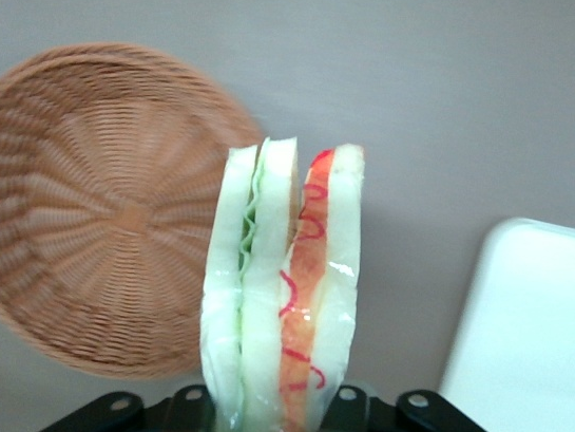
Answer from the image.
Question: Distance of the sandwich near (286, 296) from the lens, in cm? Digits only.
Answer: 11.8

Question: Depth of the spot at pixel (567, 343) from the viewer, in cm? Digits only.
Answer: 40.3

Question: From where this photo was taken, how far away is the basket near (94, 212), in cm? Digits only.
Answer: 39.8

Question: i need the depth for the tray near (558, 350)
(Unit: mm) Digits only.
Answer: 405

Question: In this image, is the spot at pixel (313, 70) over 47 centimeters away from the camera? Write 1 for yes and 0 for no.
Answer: 0

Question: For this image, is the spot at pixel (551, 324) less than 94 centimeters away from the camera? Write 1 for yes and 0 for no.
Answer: 1

